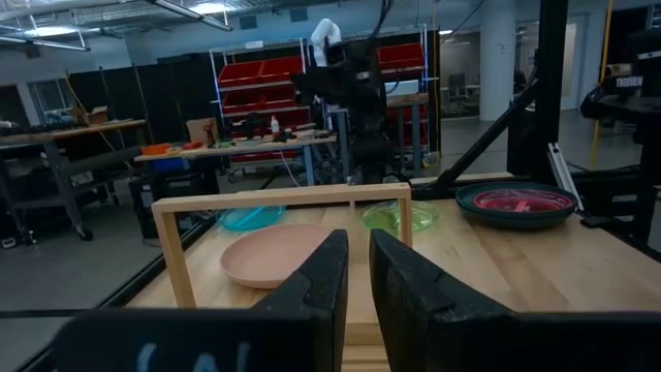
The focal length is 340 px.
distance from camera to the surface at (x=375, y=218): 26 in.
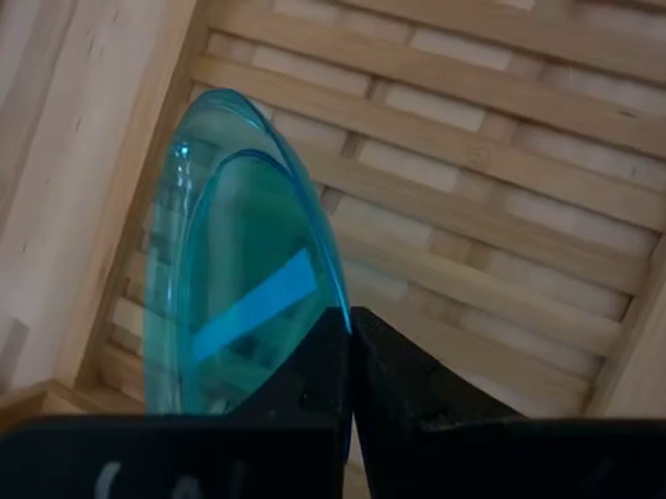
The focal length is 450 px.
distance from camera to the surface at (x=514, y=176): 8 in.
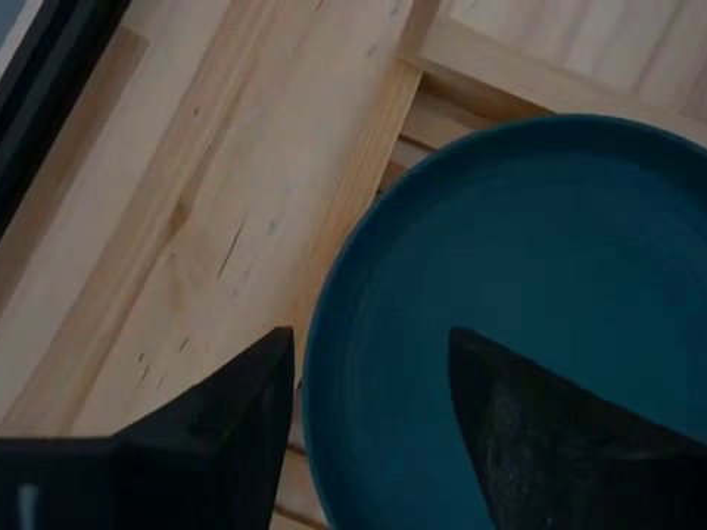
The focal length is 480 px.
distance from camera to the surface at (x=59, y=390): 8 in.
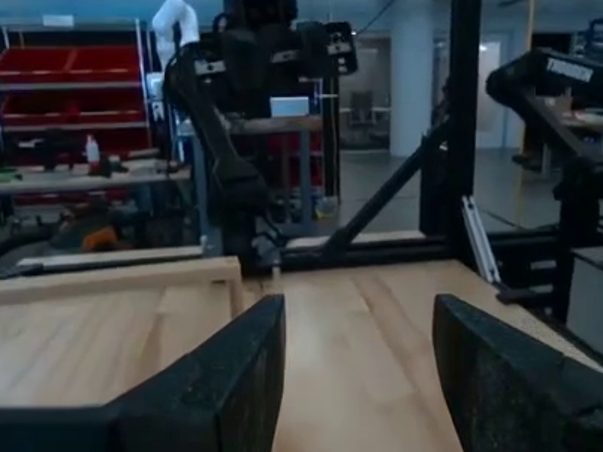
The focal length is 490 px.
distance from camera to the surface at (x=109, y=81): 162 in.
